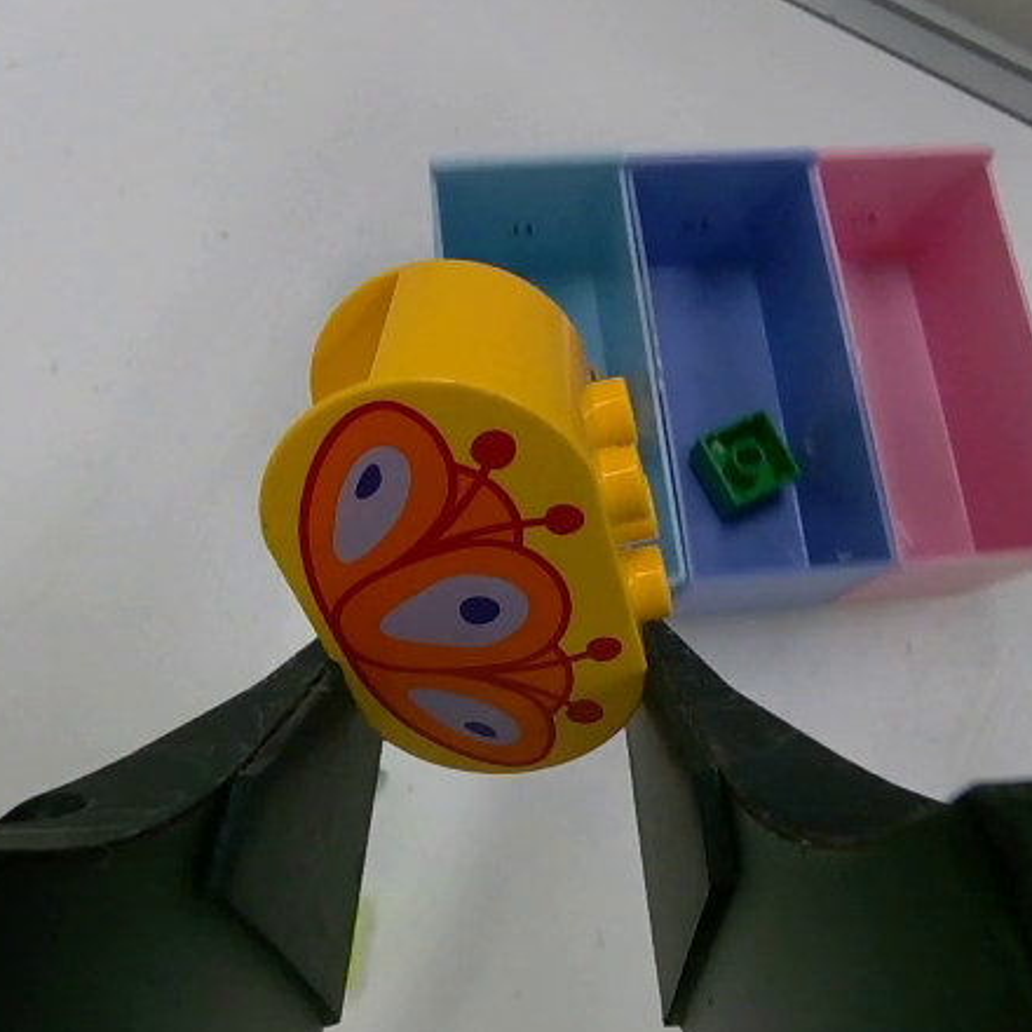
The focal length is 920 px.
1. If the dark green brick at x=747, y=463 were shoved sideways into the large orange-yellow rounded brick at x=460, y=568, which side of the dark green brick at x=747, y=463 would take the hit, right or left, as the camera sees it?
left
2. For an arm entering from the right edge of the camera's view, which of the dark green brick at x=747, y=463 or the large orange-yellow rounded brick at x=460, y=568 is first in line?
the dark green brick
